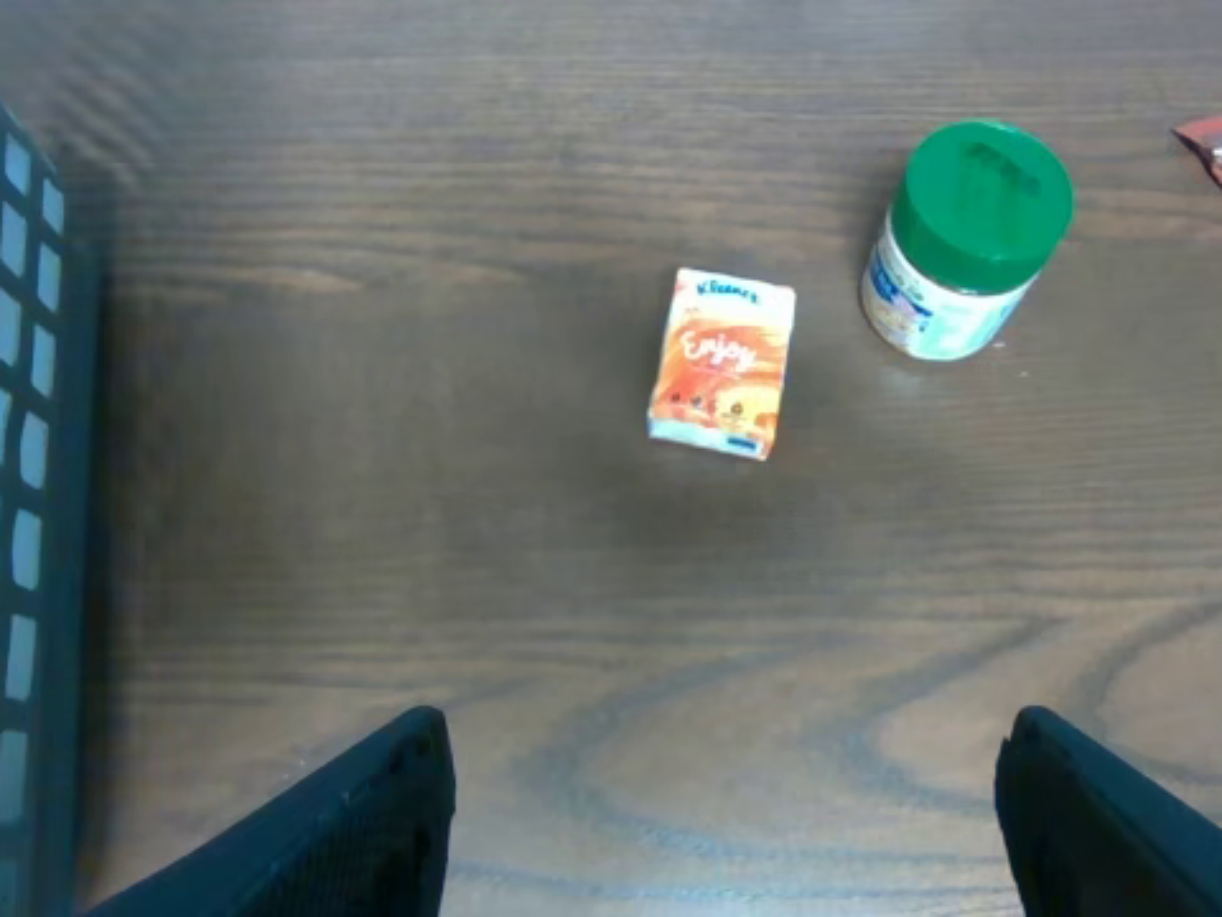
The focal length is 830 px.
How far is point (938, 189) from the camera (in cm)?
31.2
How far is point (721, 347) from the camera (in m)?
0.341
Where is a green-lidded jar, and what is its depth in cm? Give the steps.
Position in the image: (978, 217)
Opposite edges: (923, 356), (1014, 127)
Size in the image = sqrt((1014 - 923)^2 + (356 - 127)^2) = 246 px
Real size: about 9.8 cm
Depth = focal length * real size / size in the image = 830 * 9.8 / 246 = 33.1 cm
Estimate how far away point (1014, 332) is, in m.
0.388
